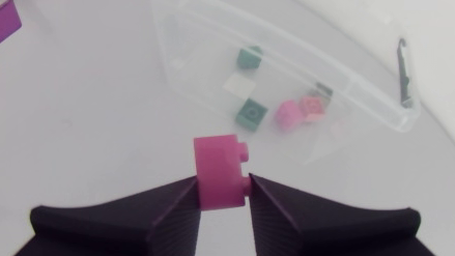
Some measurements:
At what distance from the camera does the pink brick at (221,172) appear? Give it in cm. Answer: 9.6 cm.
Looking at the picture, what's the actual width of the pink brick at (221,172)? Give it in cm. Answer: 1.8 cm.
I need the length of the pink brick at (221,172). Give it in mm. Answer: 30 mm.
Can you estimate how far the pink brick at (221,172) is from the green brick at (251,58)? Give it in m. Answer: 0.128 m.
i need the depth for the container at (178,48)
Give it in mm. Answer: 239 mm.
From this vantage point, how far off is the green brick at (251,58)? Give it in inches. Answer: 7.8 in.
